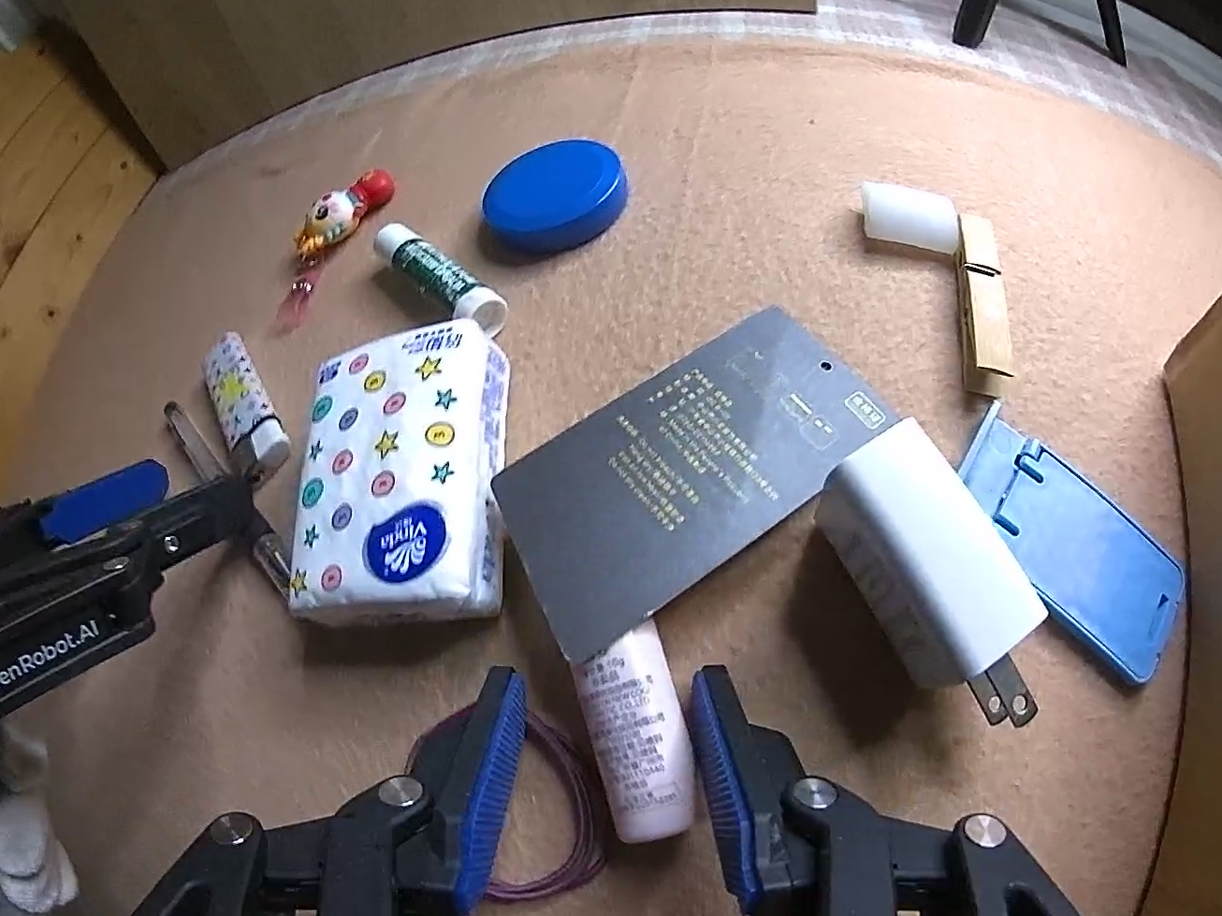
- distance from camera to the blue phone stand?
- The blue phone stand sits about 0.106 metres away.
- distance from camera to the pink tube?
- The pink tube sits about 0.108 metres away.
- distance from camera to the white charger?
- The white charger sits about 0.088 metres away.
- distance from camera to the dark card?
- The dark card sits about 0.133 metres away.
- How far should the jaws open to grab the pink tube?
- About 0.019 metres.
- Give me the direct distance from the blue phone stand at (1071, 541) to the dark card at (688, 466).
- That's roughly 0.098 metres.
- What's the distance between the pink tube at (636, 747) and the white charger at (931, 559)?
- roughly 0.065 metres
